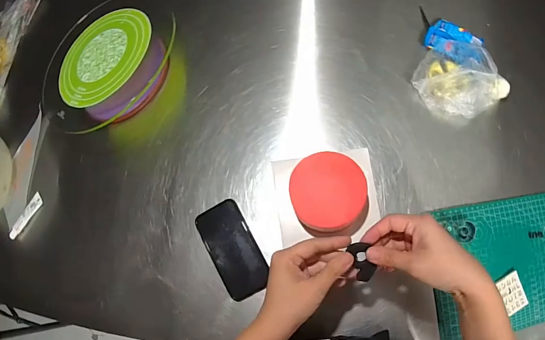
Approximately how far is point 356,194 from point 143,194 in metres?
0.360

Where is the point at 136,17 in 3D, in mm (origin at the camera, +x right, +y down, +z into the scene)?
(-256, -290, 560)

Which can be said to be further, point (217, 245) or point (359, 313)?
point (217, 245)

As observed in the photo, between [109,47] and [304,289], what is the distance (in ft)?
1.793

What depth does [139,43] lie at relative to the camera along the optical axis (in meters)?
0.548

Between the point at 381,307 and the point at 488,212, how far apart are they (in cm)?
23.6

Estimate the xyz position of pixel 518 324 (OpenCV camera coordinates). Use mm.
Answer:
(398, 238, 409)

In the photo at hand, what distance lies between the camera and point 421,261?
294 mm

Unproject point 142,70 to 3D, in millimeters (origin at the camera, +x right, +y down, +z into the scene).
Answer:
(-261, -205, 636)

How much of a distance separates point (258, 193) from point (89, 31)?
0.472 metres

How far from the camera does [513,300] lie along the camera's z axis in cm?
42.0

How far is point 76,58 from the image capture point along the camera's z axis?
1.876 ft

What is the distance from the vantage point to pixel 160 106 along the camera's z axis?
62.7 centimetres

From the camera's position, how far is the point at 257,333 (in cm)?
30.9

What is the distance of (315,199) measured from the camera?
0.469m

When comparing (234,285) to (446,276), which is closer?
(446,276)

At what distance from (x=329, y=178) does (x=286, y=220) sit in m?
0.100

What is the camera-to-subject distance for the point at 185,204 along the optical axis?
1.816 feet

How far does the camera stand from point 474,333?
27.3 centimetres

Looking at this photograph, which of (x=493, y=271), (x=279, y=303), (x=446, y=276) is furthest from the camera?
(x=493, y=271)

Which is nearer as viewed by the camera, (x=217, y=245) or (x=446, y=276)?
(x=446, y=276)

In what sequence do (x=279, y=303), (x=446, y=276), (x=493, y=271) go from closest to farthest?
1. (x=446, y=276)
2. (x=279, y=303)
3. (x=493, y=271)

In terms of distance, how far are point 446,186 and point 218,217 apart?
1.204 ft
